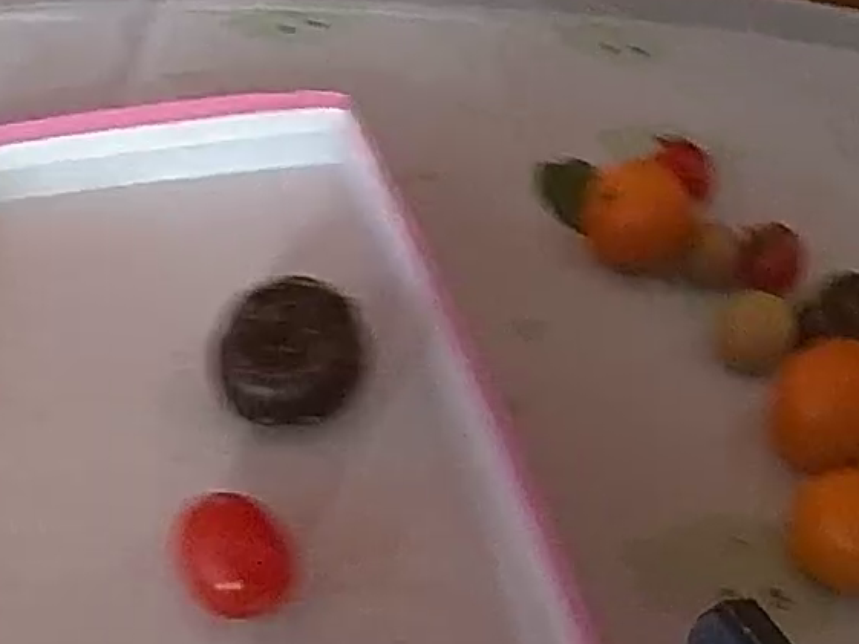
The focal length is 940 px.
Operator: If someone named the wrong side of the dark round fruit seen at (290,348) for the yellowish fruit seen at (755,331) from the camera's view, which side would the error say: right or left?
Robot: left
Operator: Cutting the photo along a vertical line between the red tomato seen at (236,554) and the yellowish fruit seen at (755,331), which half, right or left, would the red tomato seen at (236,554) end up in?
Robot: left
